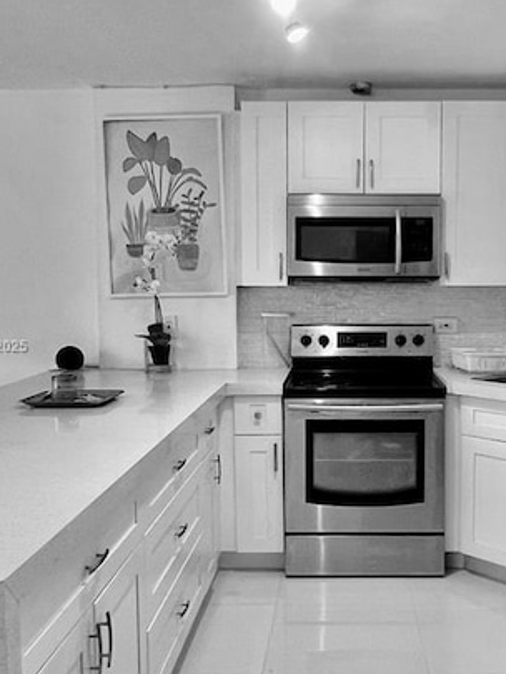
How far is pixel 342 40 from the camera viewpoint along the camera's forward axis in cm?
324

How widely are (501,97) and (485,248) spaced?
88 centimetres

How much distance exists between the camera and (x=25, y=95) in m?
4.17

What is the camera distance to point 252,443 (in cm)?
366

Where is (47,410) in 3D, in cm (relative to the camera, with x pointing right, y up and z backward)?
(-72, -26, -286)

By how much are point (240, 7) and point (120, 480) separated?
1.84 m

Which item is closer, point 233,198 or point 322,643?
point 322,643

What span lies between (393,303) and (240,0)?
186 cm

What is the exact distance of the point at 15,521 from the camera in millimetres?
1519

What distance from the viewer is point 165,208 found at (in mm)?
4008

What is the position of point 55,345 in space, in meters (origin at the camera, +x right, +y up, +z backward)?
(-1.03, -0.05, -4.25)

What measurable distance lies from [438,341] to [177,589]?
6.84 feet

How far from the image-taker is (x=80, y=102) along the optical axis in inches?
164

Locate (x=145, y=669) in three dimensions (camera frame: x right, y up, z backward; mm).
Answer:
(-295, -939, -2208)

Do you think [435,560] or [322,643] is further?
[435,560]

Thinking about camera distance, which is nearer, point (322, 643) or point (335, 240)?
point (322, 643)

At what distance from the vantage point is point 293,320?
4.18 metres

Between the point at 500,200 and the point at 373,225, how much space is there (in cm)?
66

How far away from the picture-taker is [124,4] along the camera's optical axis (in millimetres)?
2851

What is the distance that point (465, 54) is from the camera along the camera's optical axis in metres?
3.40

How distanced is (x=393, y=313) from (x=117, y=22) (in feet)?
6.46
